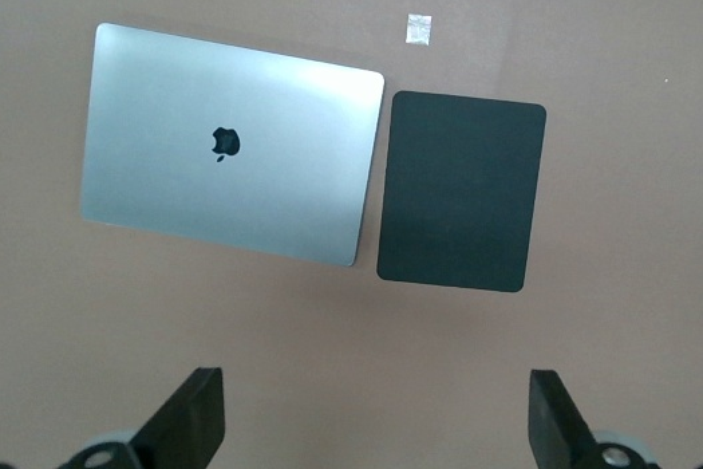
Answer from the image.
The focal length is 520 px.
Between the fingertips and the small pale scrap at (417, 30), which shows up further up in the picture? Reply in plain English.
The small pale scrap at (417, 30) is further up in the picture.
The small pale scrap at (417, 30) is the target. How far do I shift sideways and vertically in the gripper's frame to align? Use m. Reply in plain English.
To center the small pale scrap at (417, 30) on the tool axis, the gripper moves 0.017 metres right and 0.189 metres up.
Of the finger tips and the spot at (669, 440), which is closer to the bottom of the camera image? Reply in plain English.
The spot at (669, 440) is closer to the bottom edge than the finger tips.
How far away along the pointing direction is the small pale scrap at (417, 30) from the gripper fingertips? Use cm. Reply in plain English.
Along the tool axis, the small pale scrap at (417, 30) sits beyond the tool tip by 39.1 centimetres.
